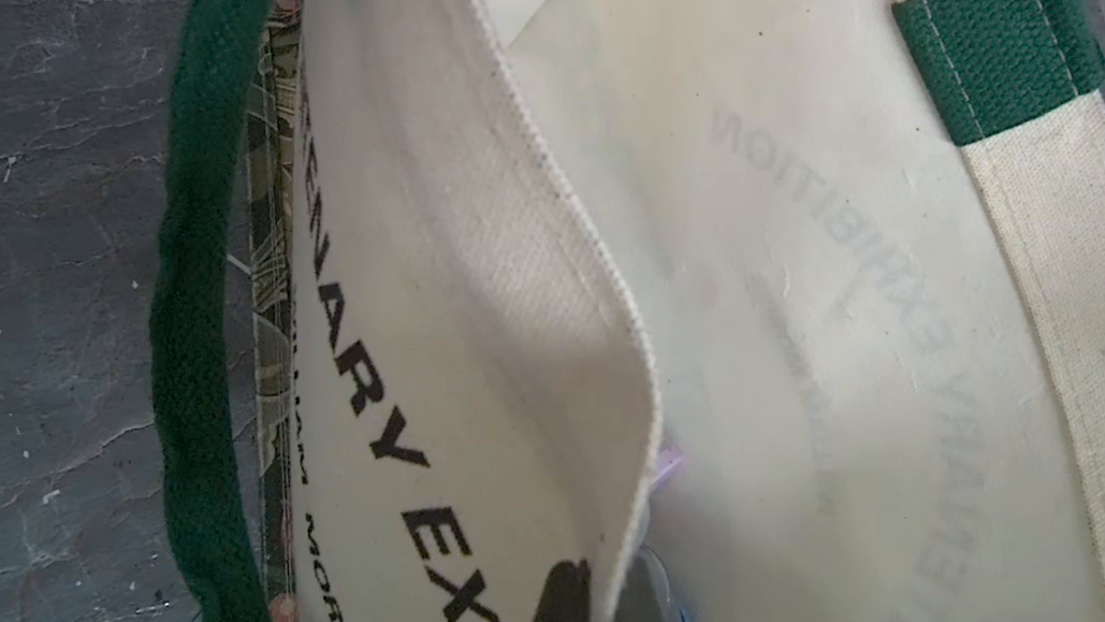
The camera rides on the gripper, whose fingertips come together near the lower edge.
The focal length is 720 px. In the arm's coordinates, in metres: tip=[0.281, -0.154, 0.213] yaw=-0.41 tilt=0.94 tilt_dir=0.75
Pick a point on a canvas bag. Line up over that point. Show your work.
Canvas bag: at (712, 186)
Where the gripper would land: (332, 545)
Gap right in the image ≈ 0.088 m
Gap up in the image ≈ 0.105 m
Image right, in the arm's axes = (cos(yaw), sin(yaw)) = (cos(-0.41), sin(-0.41)) = (0.917, -0.399)
Image up, in the arm's axes = (-sin(yaw), cos(yaw)) = (0.399, 0.917)
Move = gap right × image right + gap up × image up = 0.088 × (0.917, -0.399) + 0.105 × (0.399, 0.917) = (0.123, 0.061) m
Goal = tip + move = (0.281, -0.154) + (0.123, 0.061) = (0.404, -0.093) m
Length of the move = √(0.123² + 0.061²) = 0.137 m
Lined up before the move (within 0.02 m)? 0.137 ≥ 0.02, so no
